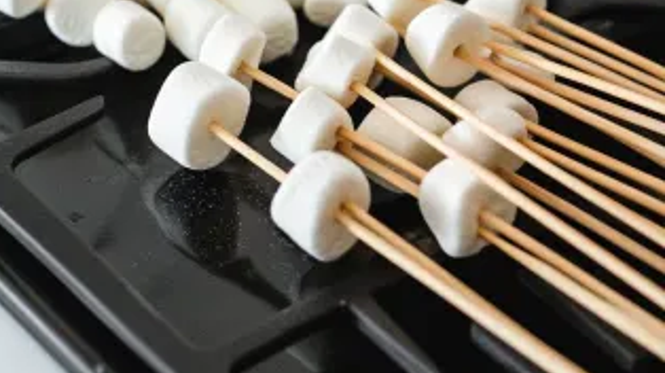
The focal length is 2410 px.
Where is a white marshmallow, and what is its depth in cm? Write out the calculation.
Location: (320, 204)
Endpoints: (308, 253), (333, 153)
Apparent size = √((333 − 308)² + (253 − 153)²) = 103 px
Physical size ≈ 2.7 cm
Depth = focal length × physical size ÷ apparent size = 2410 × 2.7 ÷ 103 = 63.2 cm
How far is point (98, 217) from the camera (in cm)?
66.2
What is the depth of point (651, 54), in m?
0.723
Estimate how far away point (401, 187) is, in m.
0.649
